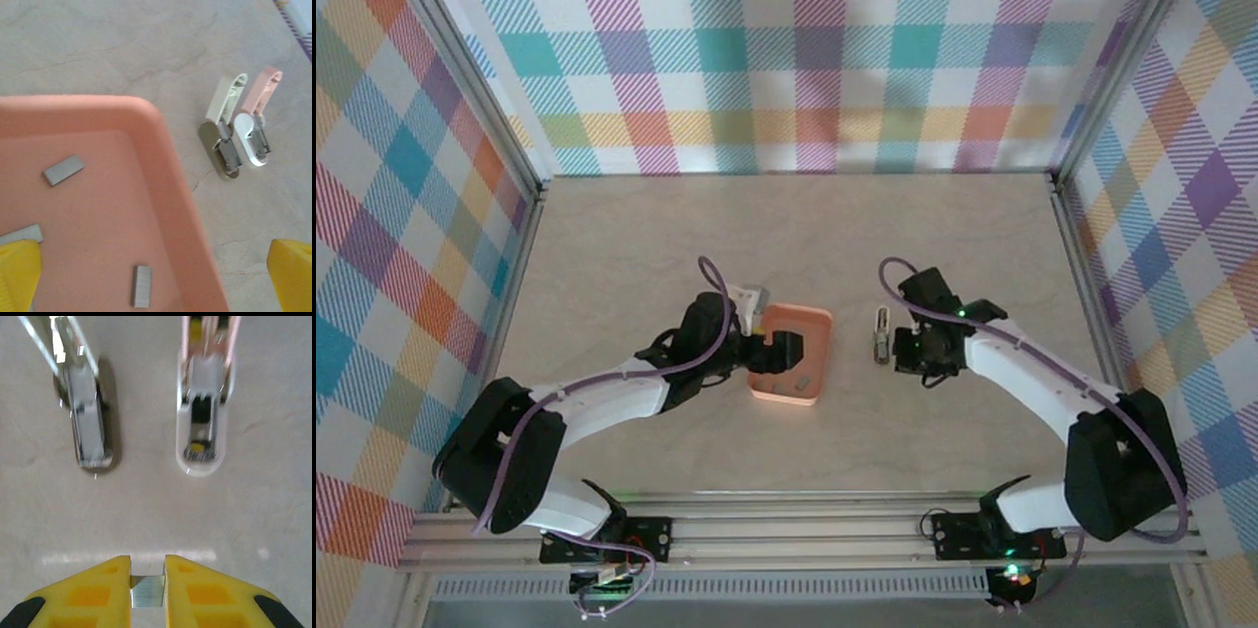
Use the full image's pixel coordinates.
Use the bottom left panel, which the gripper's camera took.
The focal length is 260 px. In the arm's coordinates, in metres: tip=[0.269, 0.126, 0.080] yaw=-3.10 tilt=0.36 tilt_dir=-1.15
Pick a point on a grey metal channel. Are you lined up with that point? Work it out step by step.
Grey metal channel: pixel (87, 426)
Spot straight below the gripper: (161, 515)
Offset right in the image ≈ -0.040 m
Offset up in the image ≈ 0.055 m
Image right, in the arm's axes = (cos(yaw), sin(yaw)) = (cos(-3.10), sin(-3.10)) = (-0.999, -0.042)
Image up, in the arm's axes = (-sin(yaw), cos(yaw)) = (0.042, -0.999)
Move = offset right × image right + offset up × image up = -0.040 × (-0.999, -0.042) + 0.055 × (0.042, -0.999) = (0.042, -0.053) m
New position = tip + move = (0.269, 0.126) + (0.042, -0.053) = (0.311, 0.073) m
Length of the move = √(0.042² + (-0.053)²) = 0.068 m
Lined up (within 0.02 m)? 0.068 ≥ 0.02, so no
